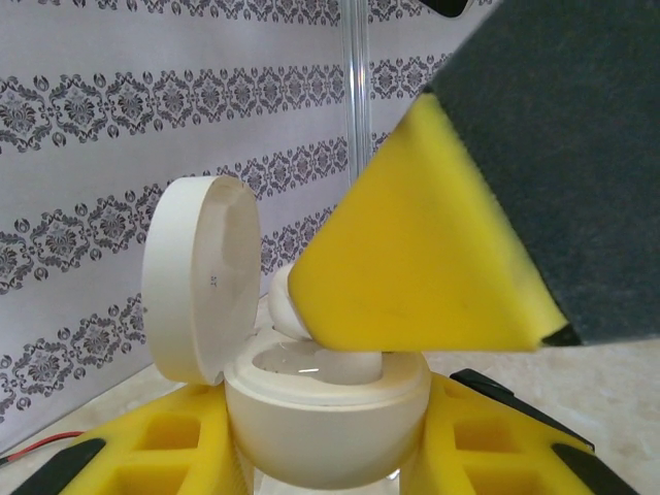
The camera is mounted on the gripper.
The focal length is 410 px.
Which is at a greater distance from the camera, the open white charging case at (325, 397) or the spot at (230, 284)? spot at (230, 284)
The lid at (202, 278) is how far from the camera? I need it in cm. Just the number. 6.7
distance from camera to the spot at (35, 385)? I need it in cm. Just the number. 45.2
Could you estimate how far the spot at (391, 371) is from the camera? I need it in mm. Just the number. 70
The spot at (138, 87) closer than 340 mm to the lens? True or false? false
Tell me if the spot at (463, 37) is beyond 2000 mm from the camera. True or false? false
